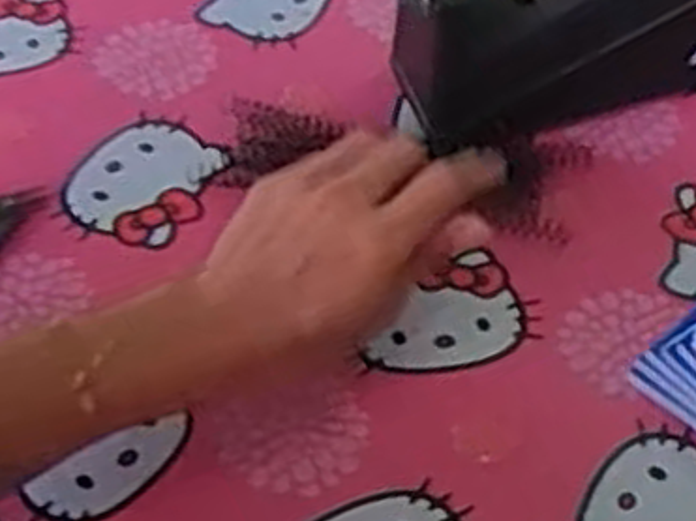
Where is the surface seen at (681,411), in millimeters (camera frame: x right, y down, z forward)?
(151, 68, 601)

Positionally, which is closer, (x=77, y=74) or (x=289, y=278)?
(x=289, y=278)

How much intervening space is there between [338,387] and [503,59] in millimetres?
196

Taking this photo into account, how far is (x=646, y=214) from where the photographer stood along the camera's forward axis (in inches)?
27.30

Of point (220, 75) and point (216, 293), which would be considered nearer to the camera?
point (216, 293)

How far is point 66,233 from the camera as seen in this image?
715 millimetres

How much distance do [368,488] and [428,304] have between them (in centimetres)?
10.5

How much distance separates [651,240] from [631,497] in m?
0.153

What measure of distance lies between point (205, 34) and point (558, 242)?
26.2 cm

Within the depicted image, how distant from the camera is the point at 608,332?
2.119 feet

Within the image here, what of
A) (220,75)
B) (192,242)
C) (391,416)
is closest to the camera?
(391,416)

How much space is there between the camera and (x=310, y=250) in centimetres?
58.1

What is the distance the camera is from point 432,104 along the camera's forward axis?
72.1 cm

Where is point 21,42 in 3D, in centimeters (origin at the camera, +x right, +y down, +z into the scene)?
(-18.7, -12.7, 82.0)

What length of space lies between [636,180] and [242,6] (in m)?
0.267

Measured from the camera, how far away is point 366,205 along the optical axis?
1.914 feet

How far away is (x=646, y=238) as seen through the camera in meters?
0.682

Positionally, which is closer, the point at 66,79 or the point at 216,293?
the point at 216,293

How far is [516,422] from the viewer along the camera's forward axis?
2.011ft

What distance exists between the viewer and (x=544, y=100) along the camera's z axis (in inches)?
28.43

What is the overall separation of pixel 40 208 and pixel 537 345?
0.269 meters

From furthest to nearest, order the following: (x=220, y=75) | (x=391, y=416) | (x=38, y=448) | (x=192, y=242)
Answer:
(x=220, y=75)
(x=192, y=242)
(x=391, y=416)
(x=38, y=448)

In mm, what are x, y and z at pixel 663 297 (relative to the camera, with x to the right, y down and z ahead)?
(155, 18, 657)
